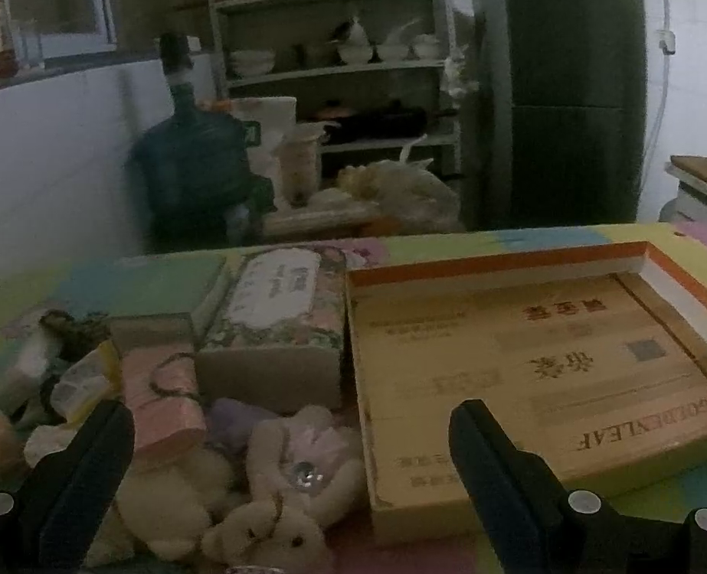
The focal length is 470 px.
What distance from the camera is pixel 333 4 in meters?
1.870

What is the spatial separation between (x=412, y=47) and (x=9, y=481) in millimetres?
2037

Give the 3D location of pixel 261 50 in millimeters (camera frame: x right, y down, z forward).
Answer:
(-385, -1050, 1879)

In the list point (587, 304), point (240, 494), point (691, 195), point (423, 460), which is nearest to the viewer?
point (240, 494)

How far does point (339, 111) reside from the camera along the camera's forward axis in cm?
203.2

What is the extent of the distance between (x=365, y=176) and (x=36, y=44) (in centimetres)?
96.3

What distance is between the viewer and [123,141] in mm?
938

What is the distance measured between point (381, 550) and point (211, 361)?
0.146 metres

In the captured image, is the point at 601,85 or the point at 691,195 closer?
the point at 691,195

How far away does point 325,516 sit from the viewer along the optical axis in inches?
7.85

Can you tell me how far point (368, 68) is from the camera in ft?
6.002

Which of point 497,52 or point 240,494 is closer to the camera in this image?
point 240,494

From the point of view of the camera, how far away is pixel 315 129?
148.6 cm

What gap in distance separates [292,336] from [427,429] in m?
0.096

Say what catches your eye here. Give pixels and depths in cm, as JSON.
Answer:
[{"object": "floral tissue box", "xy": [279, 305], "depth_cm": 29.5}, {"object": "plush bunny", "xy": [286, 500], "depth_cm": 19.7}, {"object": "pink pack", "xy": [160, 405], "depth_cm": 21.2}]

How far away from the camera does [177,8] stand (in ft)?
5.160

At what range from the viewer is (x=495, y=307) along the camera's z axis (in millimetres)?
376

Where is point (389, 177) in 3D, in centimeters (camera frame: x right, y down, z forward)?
(10.0, -29.3, 124.9)
